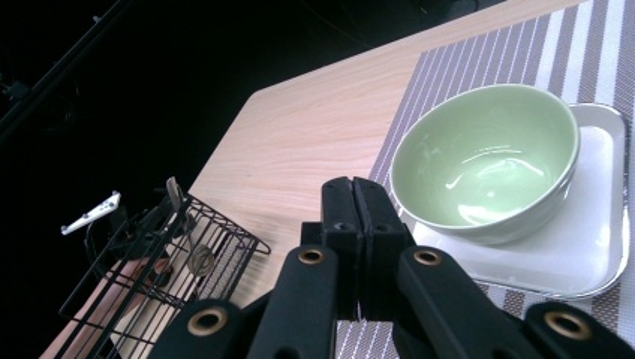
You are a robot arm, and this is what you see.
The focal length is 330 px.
How far into the scene is the point at <427, 53>, counting from the camera? Answer: 45 cm.
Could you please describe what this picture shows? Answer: A black gripper is held over a table where a pale green bowl sits on a white tray, with a black wire basket holding a metal utensil off to the left.
Does the point at <424, 190> or the point at <168, 171> sit farther from the camera? Answer: The point at <168, 171>.
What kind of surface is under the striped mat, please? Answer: A light wood-look tabletop
the depth at the bowl at pixel <482, 157>? Answer: 27 cm.
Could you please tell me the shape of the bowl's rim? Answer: Round
